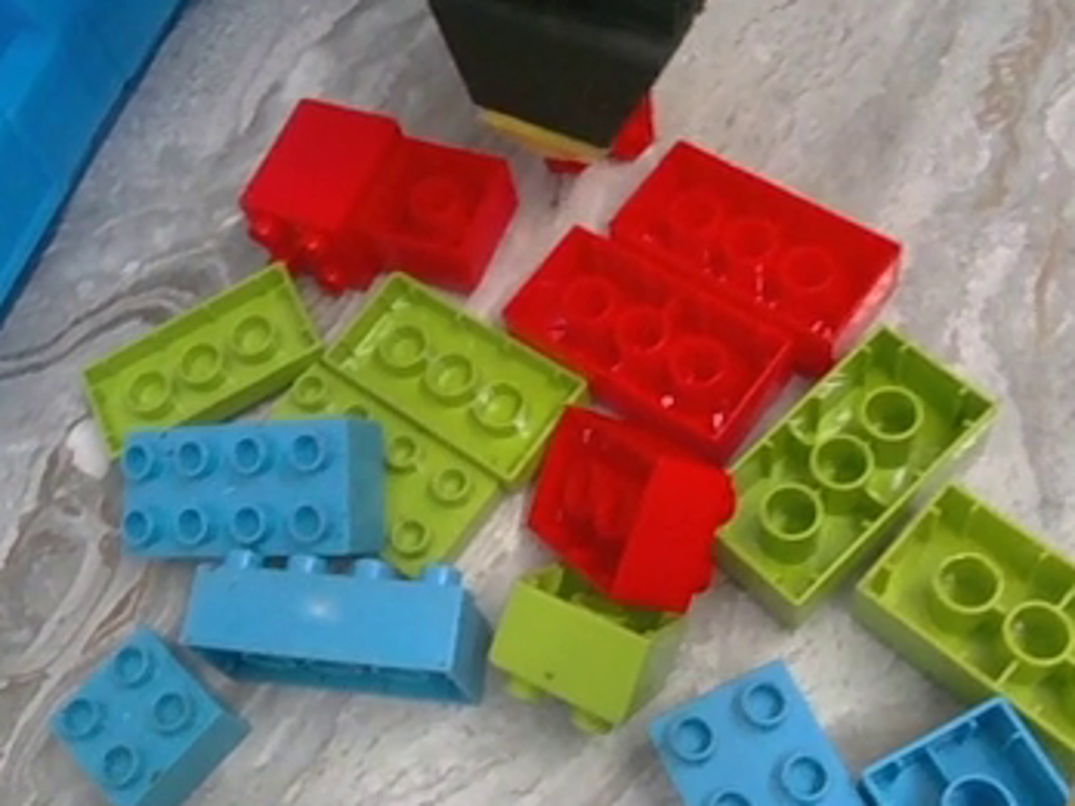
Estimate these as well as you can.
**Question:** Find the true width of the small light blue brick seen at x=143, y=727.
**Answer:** About 3.6 cm.

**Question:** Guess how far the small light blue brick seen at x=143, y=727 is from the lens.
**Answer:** Around 27.6 cm.

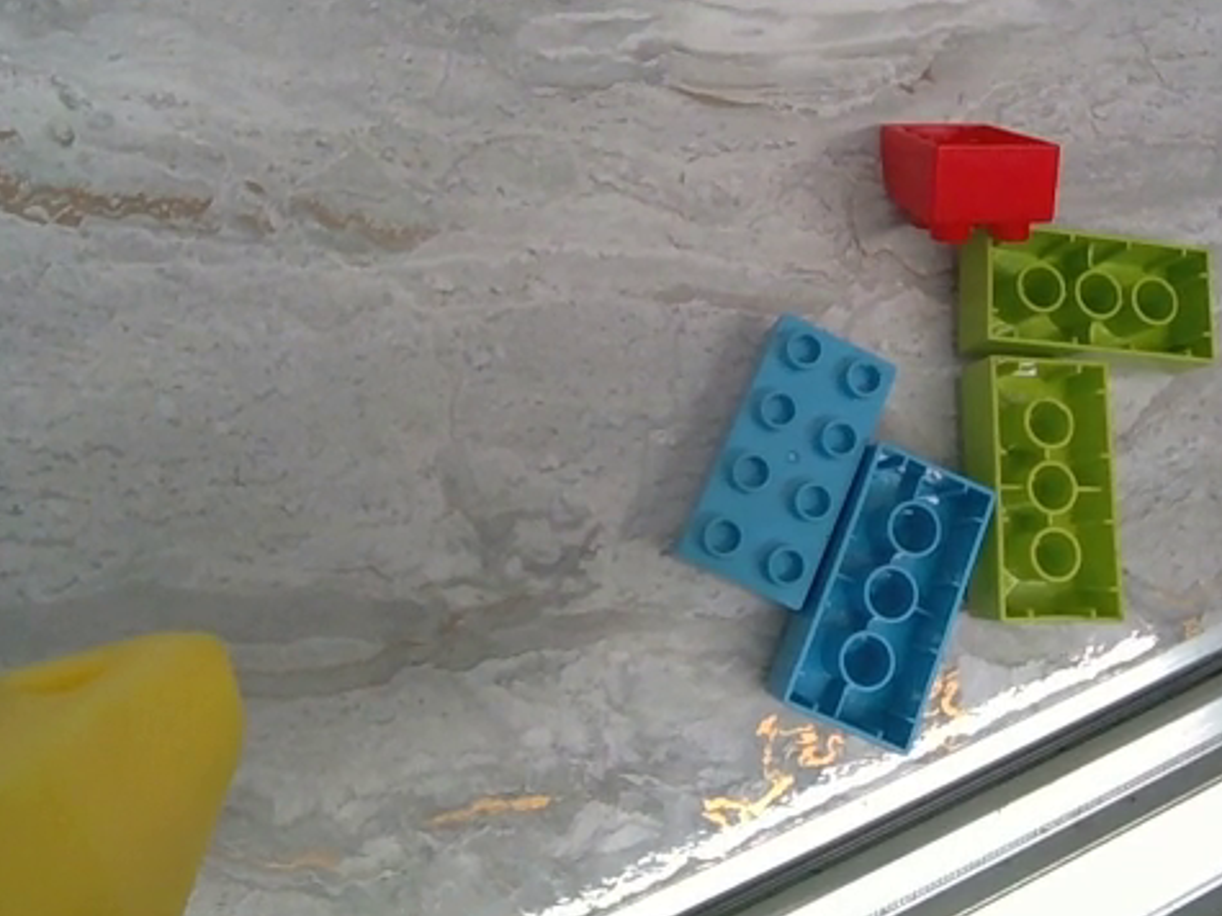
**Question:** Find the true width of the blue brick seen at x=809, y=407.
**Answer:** About 3.2 cm.

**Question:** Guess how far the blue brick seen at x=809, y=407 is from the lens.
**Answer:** Around 24.2 cm.

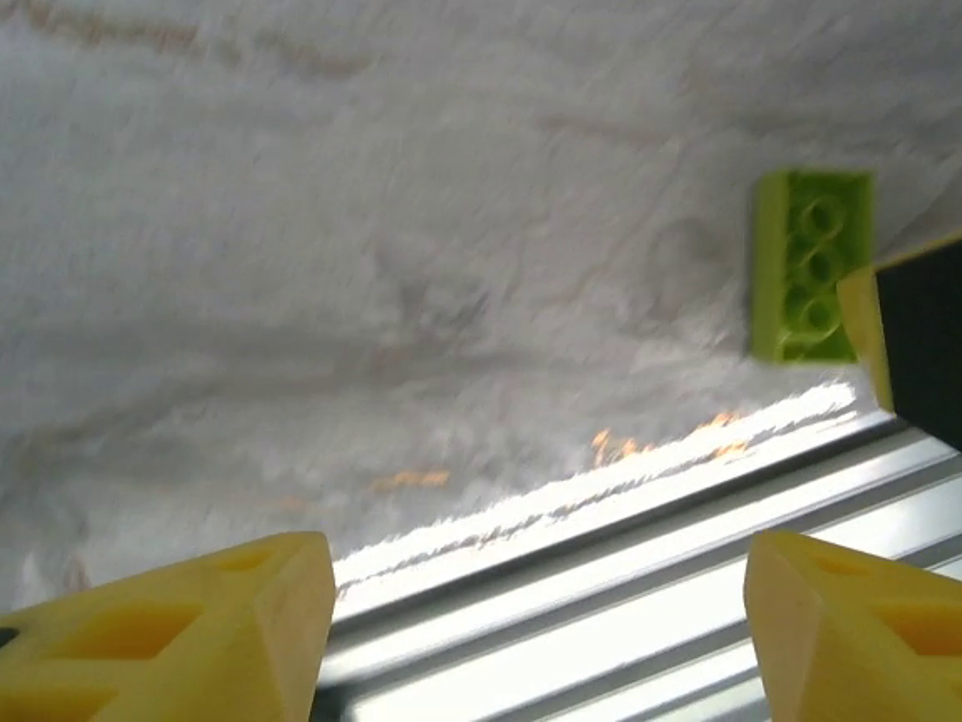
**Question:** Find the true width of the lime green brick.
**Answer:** About 3.3 cm.

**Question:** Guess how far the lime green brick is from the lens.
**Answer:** Around 21.6 cm.

